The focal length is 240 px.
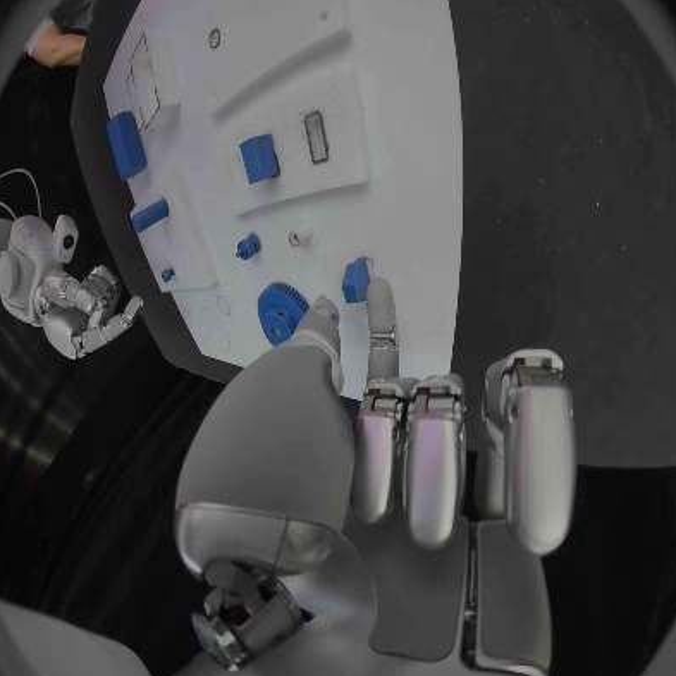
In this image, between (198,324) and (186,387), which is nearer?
(198,324)

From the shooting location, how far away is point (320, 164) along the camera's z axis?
0.119m

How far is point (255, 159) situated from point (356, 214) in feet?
0.214

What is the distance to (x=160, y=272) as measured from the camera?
0.262 metres

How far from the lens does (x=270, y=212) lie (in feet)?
0.524

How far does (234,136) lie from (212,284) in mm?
133

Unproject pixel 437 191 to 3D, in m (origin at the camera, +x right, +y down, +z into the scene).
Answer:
(0.051, -0.062, 0.106)

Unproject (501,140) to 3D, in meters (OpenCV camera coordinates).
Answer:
(0.079, -0.079, 0.082)

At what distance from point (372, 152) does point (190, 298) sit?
282mm

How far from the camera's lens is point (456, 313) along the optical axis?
0.136 metres

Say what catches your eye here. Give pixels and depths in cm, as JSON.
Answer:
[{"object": "board", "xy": [375, 97], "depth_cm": 9.4}, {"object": "gear", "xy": [281, 310], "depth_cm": 18.5}]

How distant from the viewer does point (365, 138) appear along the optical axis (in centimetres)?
10.7

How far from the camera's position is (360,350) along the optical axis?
185 mm

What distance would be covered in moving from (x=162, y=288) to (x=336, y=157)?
0.305m

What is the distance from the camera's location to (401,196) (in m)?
0.116

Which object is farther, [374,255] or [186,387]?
[186,387]

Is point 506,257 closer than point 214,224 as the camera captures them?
Yes

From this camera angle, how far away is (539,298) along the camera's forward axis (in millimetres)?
107
